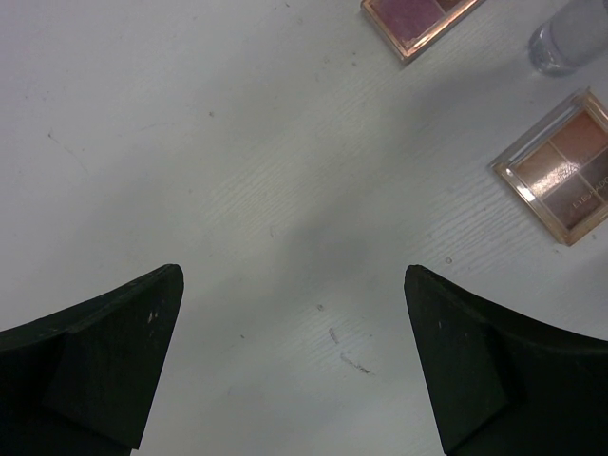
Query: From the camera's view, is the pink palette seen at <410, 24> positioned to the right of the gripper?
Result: yes
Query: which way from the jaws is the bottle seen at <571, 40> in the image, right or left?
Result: right
